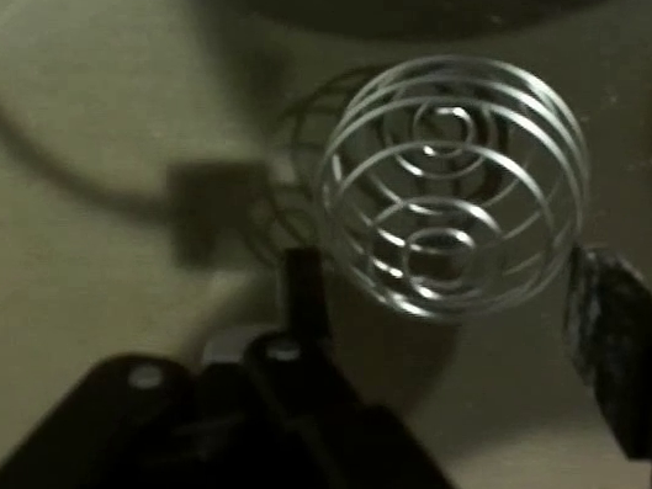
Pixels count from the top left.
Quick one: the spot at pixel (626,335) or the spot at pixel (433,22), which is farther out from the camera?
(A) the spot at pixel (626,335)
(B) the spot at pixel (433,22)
B
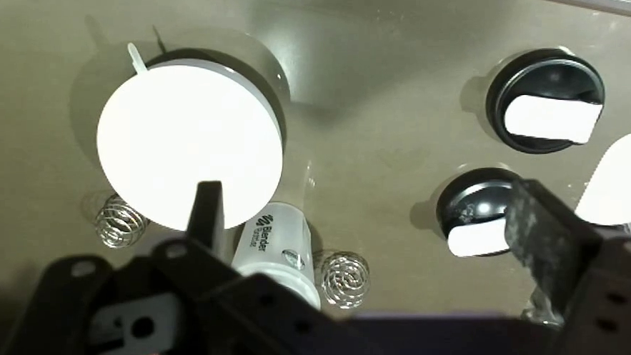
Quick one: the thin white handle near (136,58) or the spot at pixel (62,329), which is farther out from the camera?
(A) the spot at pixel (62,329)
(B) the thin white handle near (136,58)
B
